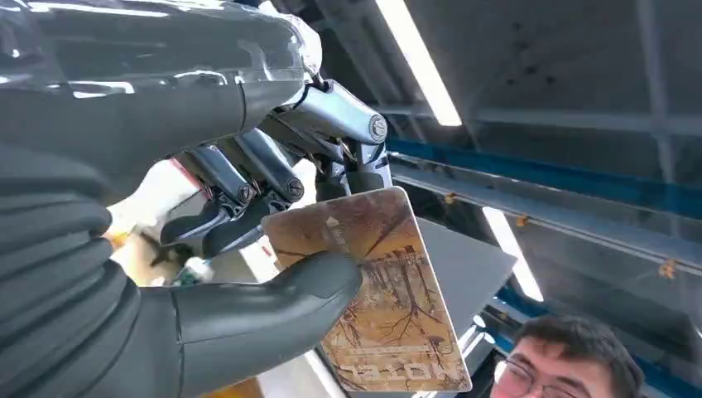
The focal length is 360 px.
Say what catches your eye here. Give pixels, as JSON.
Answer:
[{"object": "brown printed hotel-style card", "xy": [376, 290]}]

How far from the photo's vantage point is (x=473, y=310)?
0.378 m
